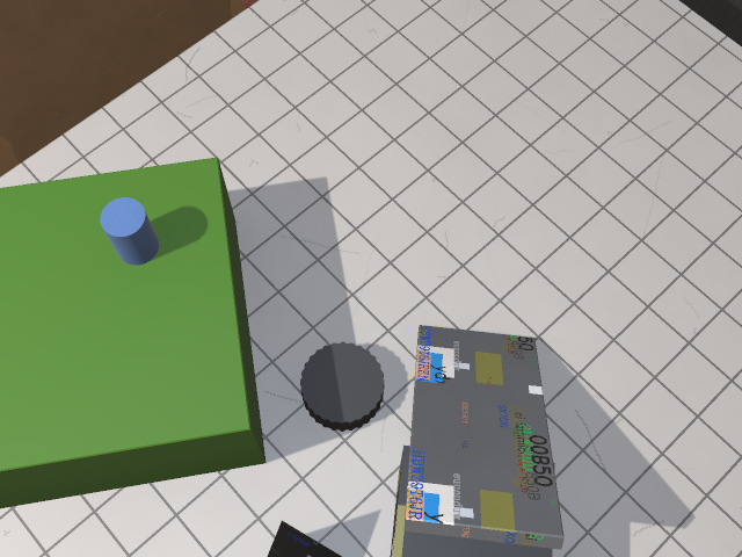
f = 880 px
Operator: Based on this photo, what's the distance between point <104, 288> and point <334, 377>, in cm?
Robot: 10
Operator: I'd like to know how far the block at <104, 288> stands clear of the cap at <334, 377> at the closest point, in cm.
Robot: 2
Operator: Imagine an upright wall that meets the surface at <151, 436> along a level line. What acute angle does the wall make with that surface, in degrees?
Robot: 90
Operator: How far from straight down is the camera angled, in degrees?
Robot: 24
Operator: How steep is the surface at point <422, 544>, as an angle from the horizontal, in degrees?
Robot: 0
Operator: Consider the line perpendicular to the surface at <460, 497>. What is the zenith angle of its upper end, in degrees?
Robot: 37
